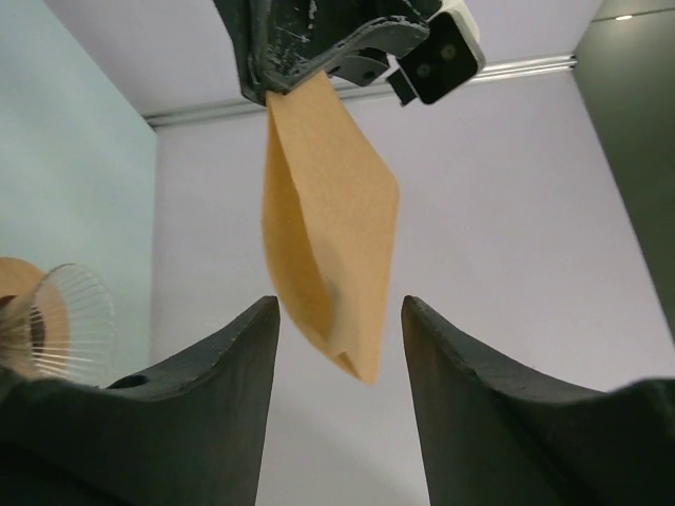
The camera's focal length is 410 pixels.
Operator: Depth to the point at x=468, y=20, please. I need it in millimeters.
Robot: 246 millimeters.
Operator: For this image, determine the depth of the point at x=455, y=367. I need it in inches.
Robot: 3.3 inches.
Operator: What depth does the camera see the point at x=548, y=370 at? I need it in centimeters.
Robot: 70.2 centimeters.
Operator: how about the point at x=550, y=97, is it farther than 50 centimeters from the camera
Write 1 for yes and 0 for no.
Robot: 1
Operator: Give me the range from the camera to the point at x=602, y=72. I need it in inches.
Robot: 67.6 inches.
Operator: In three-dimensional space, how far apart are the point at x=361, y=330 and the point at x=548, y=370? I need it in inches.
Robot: 25.7 inches.
